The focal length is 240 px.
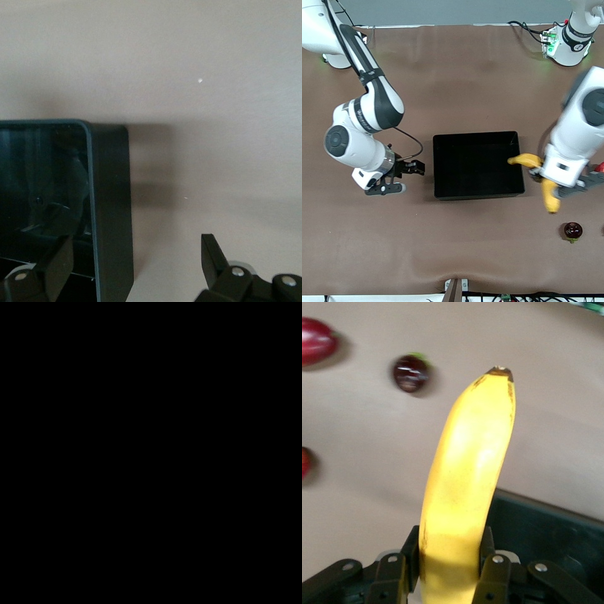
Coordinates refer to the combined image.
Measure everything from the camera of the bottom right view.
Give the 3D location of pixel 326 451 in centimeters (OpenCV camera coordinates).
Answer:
(-22.7, -0.2, 44.9)

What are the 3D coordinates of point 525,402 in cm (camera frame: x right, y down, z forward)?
(12.6, -8.7, 41.8)

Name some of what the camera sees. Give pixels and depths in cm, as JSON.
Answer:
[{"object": "dark fruit", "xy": [411, 373], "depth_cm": 37.9}, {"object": "tray", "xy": [577, 541], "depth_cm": 42.1}, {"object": "banana", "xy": [468, 472], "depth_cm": 12.2}]

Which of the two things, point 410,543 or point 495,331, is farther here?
point 495,331

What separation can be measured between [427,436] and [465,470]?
318 millimetres

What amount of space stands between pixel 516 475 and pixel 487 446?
325mm

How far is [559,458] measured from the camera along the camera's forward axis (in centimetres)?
42.0

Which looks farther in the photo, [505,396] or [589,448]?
[589,448]

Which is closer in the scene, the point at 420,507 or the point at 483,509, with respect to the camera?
the point at 483,509

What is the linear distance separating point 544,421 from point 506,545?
23.1 cm

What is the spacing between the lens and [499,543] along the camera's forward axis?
0.434 meters

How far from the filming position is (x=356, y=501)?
1.481ft

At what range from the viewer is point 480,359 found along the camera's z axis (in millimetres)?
418

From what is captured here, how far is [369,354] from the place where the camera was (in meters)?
0.431

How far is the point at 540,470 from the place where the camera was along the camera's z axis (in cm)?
42.3

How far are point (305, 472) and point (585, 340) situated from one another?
0.531 m

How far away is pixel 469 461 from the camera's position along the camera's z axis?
12.1 centimetres

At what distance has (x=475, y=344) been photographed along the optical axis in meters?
0.417
